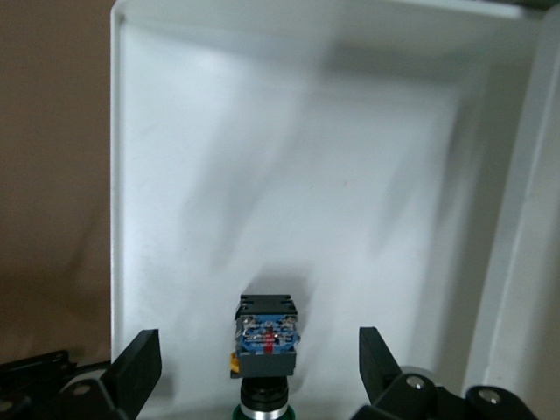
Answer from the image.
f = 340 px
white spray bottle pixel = not in this picture
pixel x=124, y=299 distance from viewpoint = 0.215 m
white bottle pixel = can't see any white bottle
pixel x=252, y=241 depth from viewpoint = 0.219 m
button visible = Y
